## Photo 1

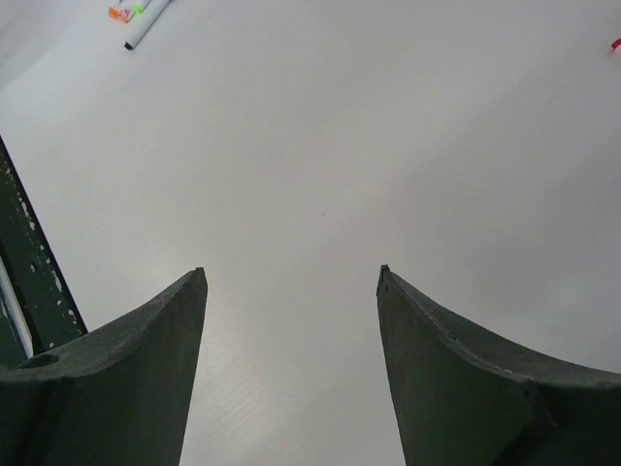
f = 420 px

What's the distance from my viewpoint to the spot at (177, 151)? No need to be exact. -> 395 mm
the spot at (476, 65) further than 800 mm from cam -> No
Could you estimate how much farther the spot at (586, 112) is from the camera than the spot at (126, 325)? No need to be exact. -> 216 mm
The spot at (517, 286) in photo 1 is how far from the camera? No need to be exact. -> 290 mm
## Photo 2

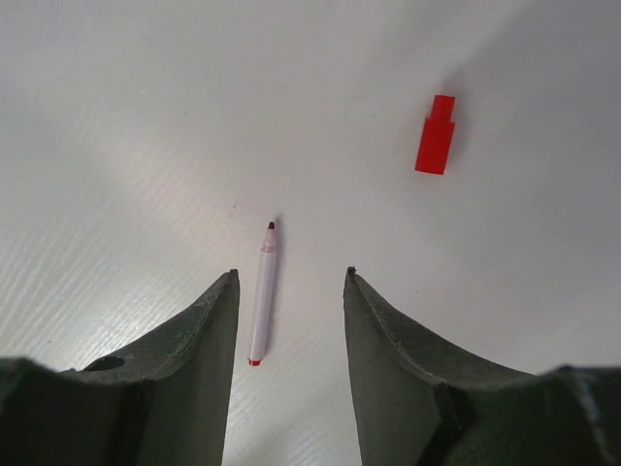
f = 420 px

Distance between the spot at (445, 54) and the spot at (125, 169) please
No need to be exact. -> 173 mm
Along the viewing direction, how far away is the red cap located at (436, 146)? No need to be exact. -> 186 mm
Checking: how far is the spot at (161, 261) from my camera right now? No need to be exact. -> 241 mm
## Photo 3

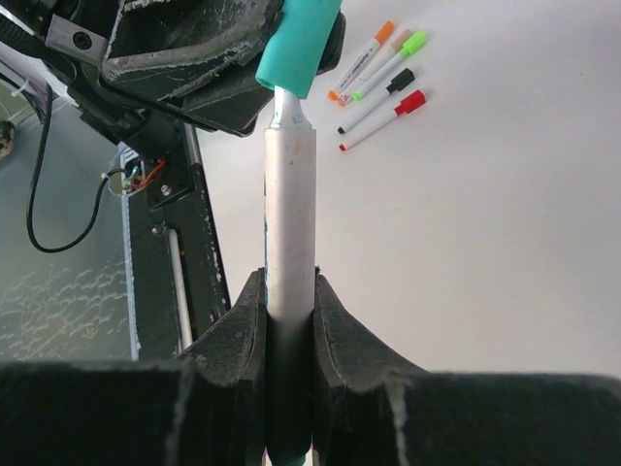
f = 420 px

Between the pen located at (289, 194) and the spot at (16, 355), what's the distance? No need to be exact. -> 609 mm
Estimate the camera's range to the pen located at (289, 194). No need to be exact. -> 92 mm
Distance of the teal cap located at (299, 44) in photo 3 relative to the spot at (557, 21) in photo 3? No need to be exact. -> 464 mm
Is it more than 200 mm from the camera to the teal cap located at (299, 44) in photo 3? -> No
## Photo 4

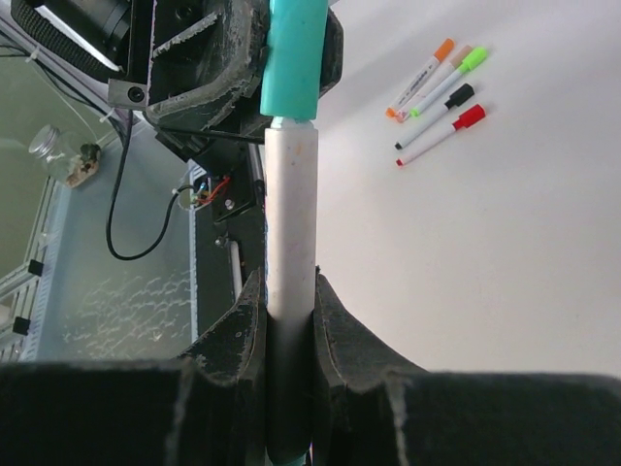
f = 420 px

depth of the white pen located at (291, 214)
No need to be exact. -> 93 mm
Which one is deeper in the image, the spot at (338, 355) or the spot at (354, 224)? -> The spot at (354, 224)
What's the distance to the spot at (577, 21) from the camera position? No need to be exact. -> 449 mm
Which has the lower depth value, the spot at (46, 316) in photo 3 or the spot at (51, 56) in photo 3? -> The spot at (51, 56) in photo 3
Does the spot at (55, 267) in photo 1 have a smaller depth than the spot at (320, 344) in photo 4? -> No
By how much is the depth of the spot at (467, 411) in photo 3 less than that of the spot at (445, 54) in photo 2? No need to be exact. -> 150 mm
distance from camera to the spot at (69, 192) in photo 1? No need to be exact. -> 416 mm
